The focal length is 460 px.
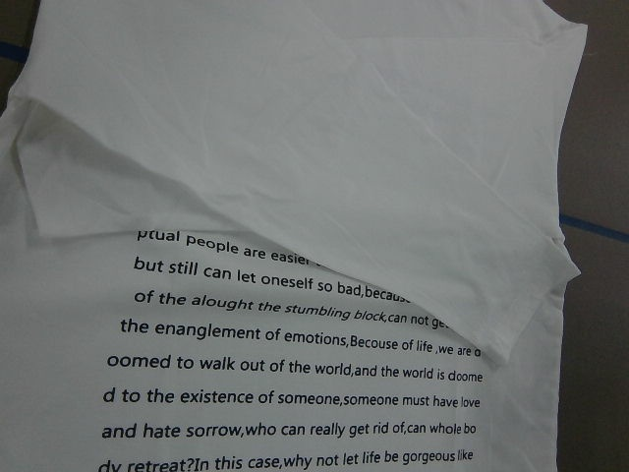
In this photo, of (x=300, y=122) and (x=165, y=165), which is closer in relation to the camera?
(x=165, y=165)

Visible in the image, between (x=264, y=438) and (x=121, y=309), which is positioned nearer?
(x=121, y=309)

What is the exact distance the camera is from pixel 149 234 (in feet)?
1.03

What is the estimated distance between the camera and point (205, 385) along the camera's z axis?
321 millimetres

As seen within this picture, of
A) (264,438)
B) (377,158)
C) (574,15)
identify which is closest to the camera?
(264,438)

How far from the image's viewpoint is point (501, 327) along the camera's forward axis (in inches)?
17.10

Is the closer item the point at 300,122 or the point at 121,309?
the point at 121,309

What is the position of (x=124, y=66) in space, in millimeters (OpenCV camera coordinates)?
(-133, -120, 319)

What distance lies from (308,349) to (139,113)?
21.3 cm

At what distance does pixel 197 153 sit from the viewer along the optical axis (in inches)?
13.13

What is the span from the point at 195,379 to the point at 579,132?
18.87 inches

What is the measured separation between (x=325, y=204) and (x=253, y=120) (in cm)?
8.7

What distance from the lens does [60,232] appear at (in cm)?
29.2

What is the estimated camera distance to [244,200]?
344 millimetres

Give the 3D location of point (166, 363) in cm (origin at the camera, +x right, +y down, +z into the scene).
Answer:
(-10.1, 8.5, 31.2)

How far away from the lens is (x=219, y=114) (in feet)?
1.13

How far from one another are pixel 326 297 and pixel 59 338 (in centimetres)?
18.7

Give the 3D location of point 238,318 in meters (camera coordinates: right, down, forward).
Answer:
(-0.056, 0.058, 0.336)

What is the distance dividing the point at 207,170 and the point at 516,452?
0.38 m

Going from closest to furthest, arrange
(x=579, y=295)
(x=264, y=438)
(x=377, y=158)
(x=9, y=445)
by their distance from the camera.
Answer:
(x=9, y=445)
(x=264, y=438)
(x=377, y=158)
(x=579, y=295)

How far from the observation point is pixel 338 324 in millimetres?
368

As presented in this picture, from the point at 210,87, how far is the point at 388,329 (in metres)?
0.24

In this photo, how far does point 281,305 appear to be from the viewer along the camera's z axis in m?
0.35
